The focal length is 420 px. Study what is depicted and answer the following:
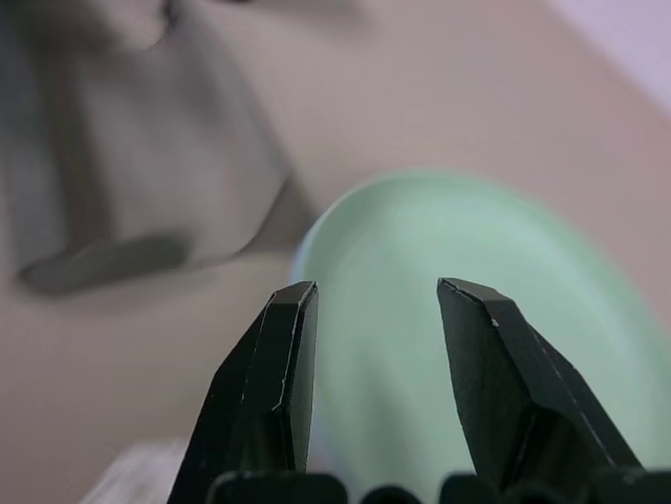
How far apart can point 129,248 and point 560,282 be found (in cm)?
23.4

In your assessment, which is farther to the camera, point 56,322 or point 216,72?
point 216,72

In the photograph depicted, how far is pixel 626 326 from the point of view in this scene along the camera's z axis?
24.5 centimetres

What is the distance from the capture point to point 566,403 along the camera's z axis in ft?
0.199

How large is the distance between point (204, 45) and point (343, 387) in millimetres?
218

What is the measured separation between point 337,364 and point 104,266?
0.100 meters

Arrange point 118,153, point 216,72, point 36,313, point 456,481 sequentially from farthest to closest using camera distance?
1. point 216,72
2. point 118,153
3. point 36,313
4. point 456,481

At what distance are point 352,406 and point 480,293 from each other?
9.4cm

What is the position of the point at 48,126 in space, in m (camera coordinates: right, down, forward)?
(-0.124, -0.055, 0.180)

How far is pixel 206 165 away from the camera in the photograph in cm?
20.5

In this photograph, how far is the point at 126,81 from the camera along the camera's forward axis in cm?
21.4

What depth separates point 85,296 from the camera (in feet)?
0.500

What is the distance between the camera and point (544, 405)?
60mm

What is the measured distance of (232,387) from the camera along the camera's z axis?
0.064 metres

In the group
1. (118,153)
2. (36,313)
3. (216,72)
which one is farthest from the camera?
(216,72)

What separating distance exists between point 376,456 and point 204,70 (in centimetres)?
22.1

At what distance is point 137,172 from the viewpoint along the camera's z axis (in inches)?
7.40

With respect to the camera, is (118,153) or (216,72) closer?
(118,153)

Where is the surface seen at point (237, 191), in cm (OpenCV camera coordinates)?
(-4.5, -3.0, 20.2)

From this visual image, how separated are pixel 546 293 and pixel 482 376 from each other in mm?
192

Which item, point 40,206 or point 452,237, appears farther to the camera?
point 452,237

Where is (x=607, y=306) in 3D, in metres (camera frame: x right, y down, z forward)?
(0.168, 0.032, 0.248)

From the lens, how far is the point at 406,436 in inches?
6.34
